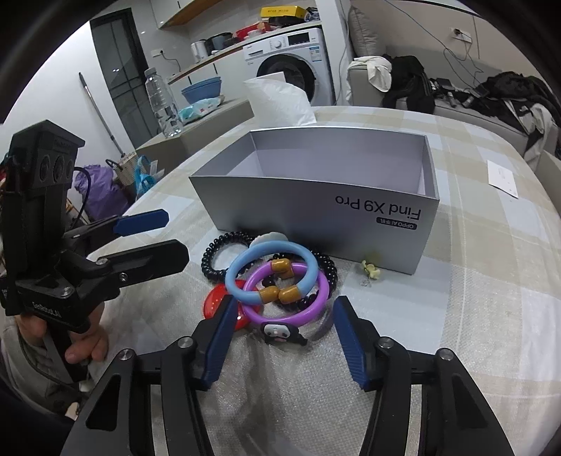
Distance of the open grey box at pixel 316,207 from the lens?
12.8 cm
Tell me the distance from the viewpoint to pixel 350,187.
10.6 cm
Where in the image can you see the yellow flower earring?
368,270
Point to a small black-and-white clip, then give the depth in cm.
281,332, 10.7 cm
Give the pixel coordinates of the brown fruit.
Not in view
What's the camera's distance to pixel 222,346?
8.5 cm
